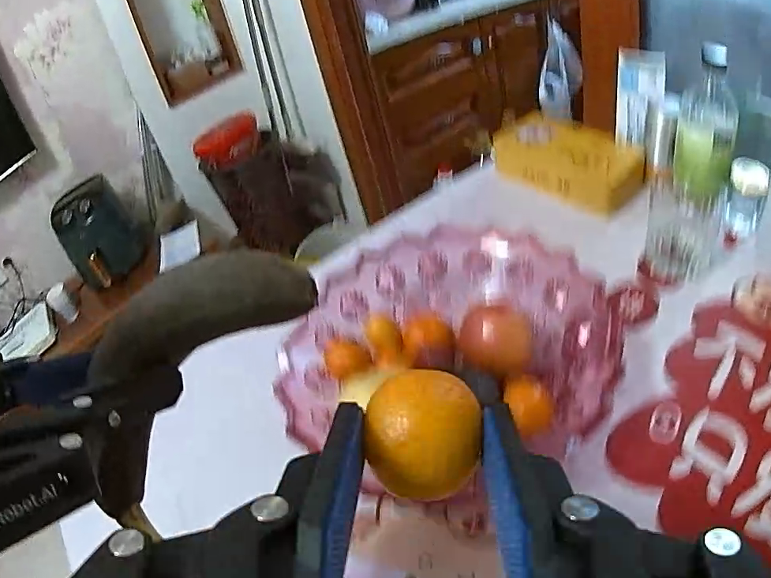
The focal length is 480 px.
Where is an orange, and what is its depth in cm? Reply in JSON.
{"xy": [422, 425], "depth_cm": 11.4}
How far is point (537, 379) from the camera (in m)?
0.390
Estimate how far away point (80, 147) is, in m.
1.225
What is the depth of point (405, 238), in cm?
46.7
